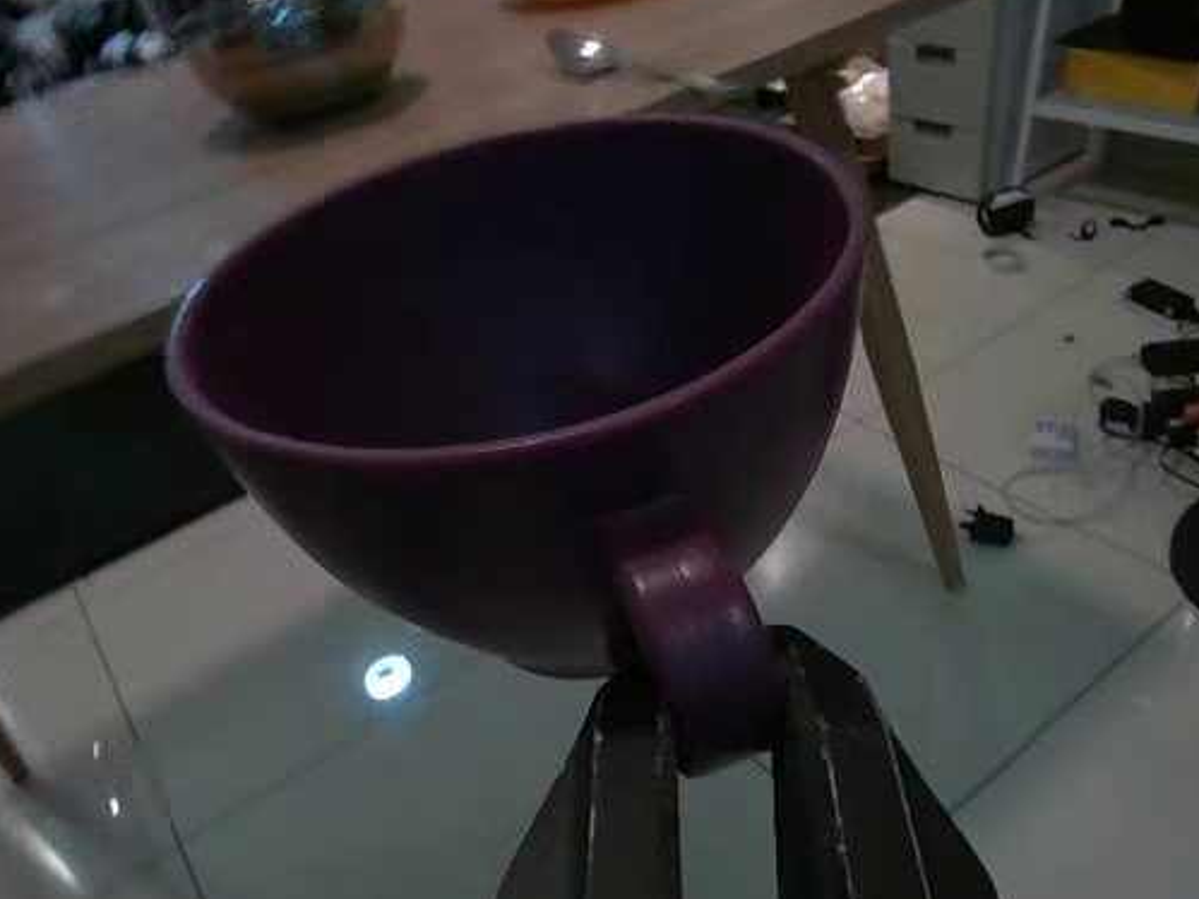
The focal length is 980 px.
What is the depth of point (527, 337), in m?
0.173
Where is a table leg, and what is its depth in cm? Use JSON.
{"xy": [902, 385], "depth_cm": 97.7}
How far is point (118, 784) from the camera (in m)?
1.117
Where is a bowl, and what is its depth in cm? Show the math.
Location: (299, 49)
Edges: (197, 76), (402, 18)
Size in pixels = √((402 - 197)² + (76 - 18)²) = 213 px
Real size ≈ 14.0 cm
Depth = focal length · real size / size in pixels = 980 · 14.0 / 213 = 64.4 cm
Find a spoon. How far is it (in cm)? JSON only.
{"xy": [587, 56], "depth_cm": 64.7}
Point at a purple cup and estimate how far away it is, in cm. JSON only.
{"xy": [527, 378], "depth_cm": 17.6}
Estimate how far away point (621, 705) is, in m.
0.090
